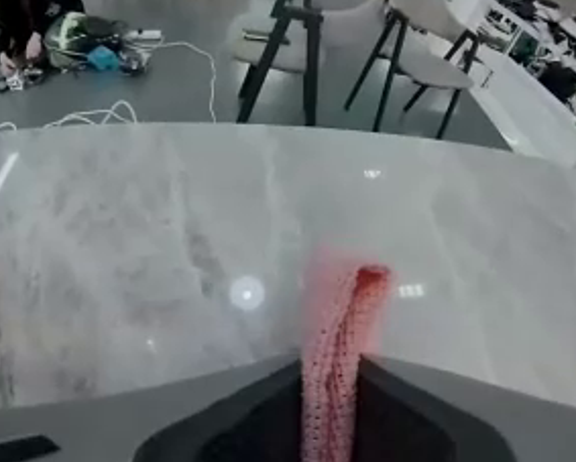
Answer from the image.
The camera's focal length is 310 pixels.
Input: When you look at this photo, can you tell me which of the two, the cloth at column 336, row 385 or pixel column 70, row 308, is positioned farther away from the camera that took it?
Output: pixel column 70, row 308
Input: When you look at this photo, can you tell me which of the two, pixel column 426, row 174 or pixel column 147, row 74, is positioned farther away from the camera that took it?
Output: pixel column 147, row 74
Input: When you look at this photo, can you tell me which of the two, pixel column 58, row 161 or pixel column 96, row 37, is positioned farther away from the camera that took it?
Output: pixel column 96, row 37
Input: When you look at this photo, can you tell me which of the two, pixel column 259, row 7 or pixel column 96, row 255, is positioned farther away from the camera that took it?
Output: pixel column 259, row 7
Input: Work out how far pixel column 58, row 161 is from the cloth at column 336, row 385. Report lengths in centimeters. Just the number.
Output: 22.9
